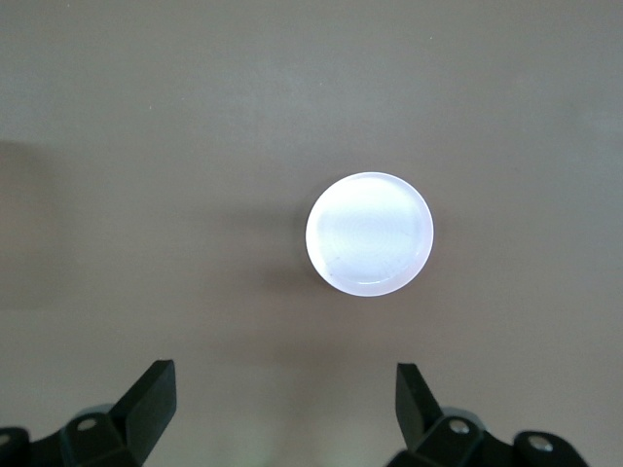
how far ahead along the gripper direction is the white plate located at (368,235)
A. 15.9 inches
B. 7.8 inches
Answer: A
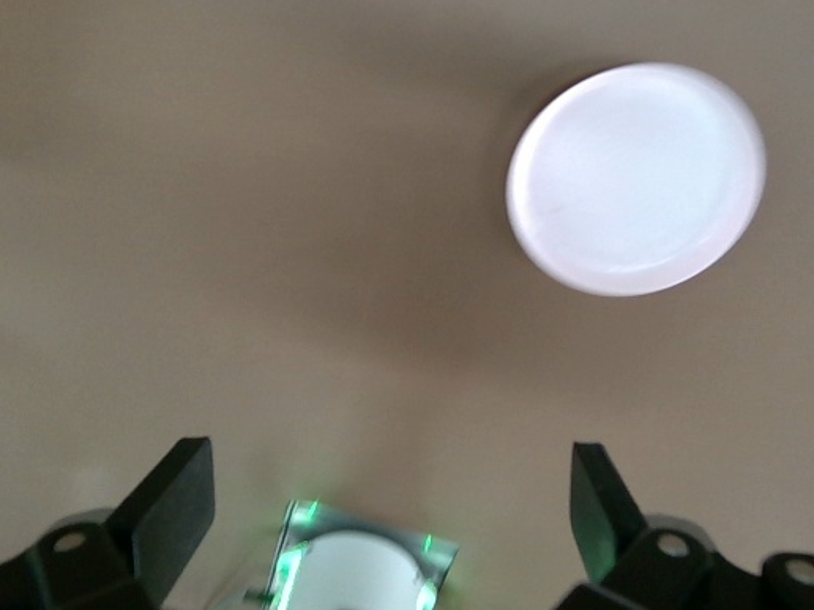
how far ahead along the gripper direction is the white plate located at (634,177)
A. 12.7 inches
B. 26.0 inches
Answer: A
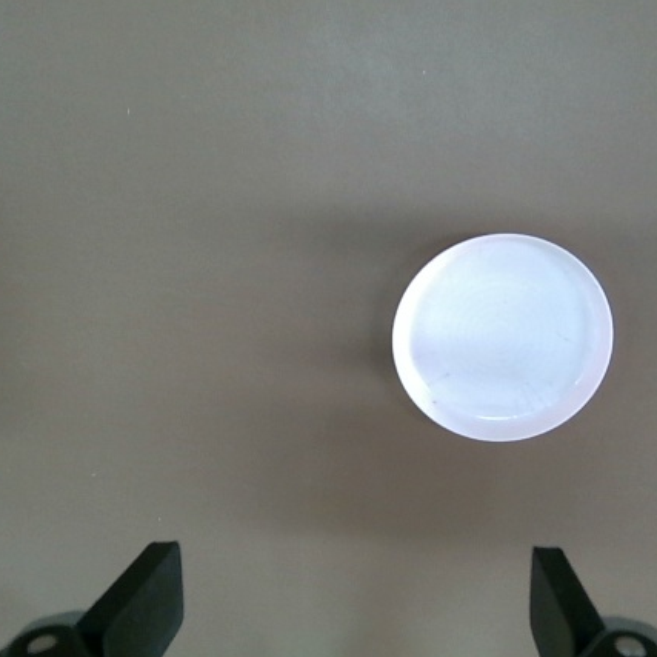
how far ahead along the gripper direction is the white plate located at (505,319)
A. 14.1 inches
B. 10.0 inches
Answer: A
